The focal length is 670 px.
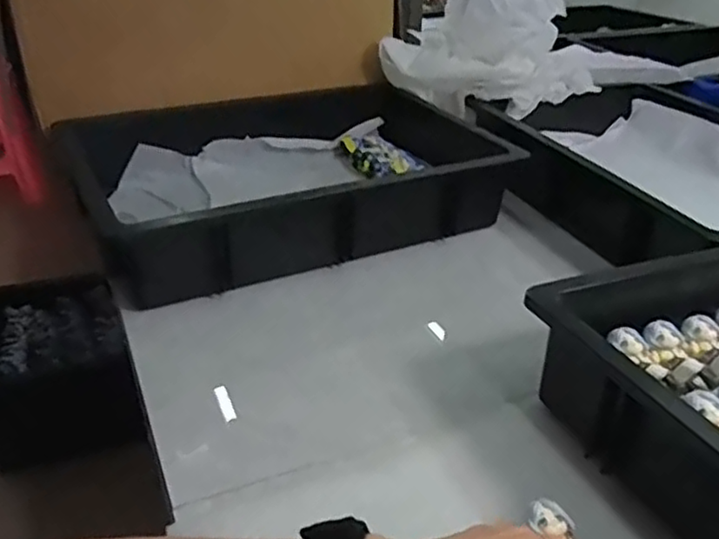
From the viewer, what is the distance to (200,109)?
0.805 metres

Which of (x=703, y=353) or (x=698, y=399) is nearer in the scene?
(x=698, y=399)

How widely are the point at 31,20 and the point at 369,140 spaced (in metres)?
0.447

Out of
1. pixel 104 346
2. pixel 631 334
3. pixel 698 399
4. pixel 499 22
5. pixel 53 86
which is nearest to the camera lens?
pixel 698 399

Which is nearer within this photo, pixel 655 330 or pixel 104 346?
pixel 655 330

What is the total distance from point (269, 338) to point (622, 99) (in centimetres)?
70.7

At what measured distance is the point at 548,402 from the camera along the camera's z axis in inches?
19.49

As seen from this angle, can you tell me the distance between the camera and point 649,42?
4.429 ft

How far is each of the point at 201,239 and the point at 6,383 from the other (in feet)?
3.436

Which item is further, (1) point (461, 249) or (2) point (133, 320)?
(1) point (461, 249)

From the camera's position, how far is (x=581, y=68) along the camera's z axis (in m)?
0.928

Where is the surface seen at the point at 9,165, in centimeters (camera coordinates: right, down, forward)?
(-129.9, -38.5, 247.4)

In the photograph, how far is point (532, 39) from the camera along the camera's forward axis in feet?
2.806

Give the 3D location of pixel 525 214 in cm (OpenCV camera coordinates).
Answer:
(19.2, -6.4, 77.4)

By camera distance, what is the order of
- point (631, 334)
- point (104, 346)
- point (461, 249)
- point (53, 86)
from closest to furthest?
1. point (631, 334)
2. point (461, 249)
3. point (53, 86)
4. point (104, 346)

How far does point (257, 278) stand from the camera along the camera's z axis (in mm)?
637

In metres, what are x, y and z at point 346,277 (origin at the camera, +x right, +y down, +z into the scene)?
(-0.013, 0.008, 0.663)

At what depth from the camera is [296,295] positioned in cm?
63.3

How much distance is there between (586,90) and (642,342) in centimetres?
55.6

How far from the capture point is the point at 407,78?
35.00 inches

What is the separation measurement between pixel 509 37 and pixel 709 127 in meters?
0.285

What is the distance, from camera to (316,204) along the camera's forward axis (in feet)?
1.988

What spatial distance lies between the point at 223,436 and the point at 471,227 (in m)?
0.396
